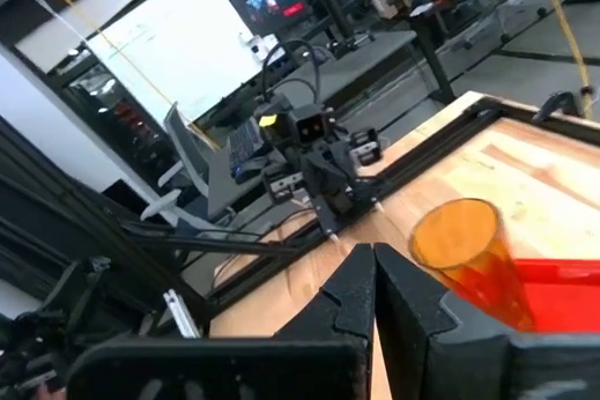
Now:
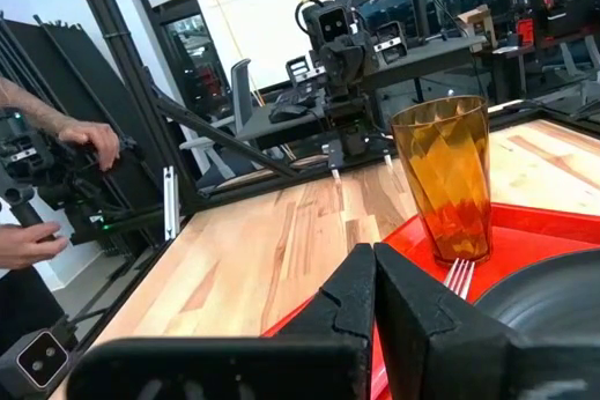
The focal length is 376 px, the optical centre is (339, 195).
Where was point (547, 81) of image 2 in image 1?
[463, 15]
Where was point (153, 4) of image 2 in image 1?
[45, 69]
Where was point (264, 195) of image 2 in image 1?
[271, 281]
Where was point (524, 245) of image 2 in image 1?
[560, 304]
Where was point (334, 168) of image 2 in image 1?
[331, 233]
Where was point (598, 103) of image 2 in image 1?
[556, 98]
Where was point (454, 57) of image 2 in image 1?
[392, 60]
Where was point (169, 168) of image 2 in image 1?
[169, 292]
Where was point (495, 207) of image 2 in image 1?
[520, 265]
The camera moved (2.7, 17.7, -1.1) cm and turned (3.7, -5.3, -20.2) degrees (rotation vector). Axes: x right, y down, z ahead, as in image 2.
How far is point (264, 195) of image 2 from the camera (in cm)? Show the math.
Same point in image 1: (271, 281)
Lens distortion: small
With the camera's turn undone = (271, 281) rotated by (-3.7, 5.3, 20.2) degrees = (275, 282)
Shift in y = 282 - 195 = 87 px
Pixels from centre = 282 - 195 = 87 px
Depth = (focal length * move down - pixels from centre * move ahead) / shift = (376 * 17.7 - 87 * (-1.1)) / 87 = (6655.2 - (-95.7)) / 87 = 6750.9 / 87 = 77.6 cm
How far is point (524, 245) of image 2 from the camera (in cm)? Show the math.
Same point in image 1: (560, 304)
Lens distortion: small
With the camera's turn undone = (560, 304) rotated by (-3.7, 5.3, 20.2) degrees = (555, 420)
Shift in y = 420 - 245 = 175 px
Pixels from centre = 420 - 195 = 225 px
Depth = (focal length * move down - pixels from centre * move ahead) / shift = (376 * 17.7 - 225 * (-1.1)) / 175 = (6655.2 - (-247.5)) / 175 = 6902.7 / 175 = 39.4 cm
